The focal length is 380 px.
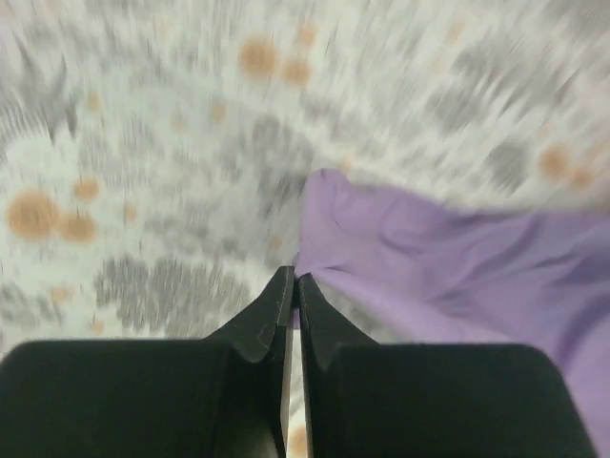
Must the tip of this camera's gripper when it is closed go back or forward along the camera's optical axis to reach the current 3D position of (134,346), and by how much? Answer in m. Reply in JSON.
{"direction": "back", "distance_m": 0.117}

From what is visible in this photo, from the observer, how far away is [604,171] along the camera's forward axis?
0.396 m

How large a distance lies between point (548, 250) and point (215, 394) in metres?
0.445

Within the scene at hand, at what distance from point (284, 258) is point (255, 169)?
0.088 meters

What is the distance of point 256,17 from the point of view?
1.083ft

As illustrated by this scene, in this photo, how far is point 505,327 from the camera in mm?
367

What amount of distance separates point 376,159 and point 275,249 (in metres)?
0.130

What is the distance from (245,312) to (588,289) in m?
0.428

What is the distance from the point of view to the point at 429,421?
3.0 cm

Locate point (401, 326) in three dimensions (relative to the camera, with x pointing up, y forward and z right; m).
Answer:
(-0.086, 0.343, 0.096)

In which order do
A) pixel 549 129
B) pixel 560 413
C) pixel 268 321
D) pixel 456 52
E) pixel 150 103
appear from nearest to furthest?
1. pixel 560 413
2. pixel 268 321
3. pixel 150 103
4. pixel 456 52
5. pixel 549 129

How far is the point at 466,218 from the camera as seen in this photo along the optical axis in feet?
1.271

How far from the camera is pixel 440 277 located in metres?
0.367

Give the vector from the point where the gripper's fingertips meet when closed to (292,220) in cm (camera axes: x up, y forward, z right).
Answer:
(2.9, 20.9, -0.4)

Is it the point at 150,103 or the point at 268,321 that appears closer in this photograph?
the point at 268,321

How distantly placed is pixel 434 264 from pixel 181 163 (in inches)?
10.19

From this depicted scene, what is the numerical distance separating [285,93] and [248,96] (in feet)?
0.112

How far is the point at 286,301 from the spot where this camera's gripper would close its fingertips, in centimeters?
4.4

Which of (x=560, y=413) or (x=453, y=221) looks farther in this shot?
(x=453, y=221)

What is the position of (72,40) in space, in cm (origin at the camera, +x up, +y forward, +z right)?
(16.3, 31.4, -19.1)

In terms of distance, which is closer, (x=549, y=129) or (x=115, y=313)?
(x=115, y=313)

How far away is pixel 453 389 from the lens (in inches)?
1.22

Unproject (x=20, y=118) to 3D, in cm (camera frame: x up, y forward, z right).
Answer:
(9.7, 31.6, -23.7)

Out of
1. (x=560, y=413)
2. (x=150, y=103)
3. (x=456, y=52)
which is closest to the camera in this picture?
(x=560, y=413)

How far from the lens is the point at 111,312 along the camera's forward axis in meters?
0.349

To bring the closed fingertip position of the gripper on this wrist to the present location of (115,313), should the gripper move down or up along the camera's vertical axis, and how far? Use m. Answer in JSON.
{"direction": "down", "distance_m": 0.058}

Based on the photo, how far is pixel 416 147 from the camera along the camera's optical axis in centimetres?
36.6
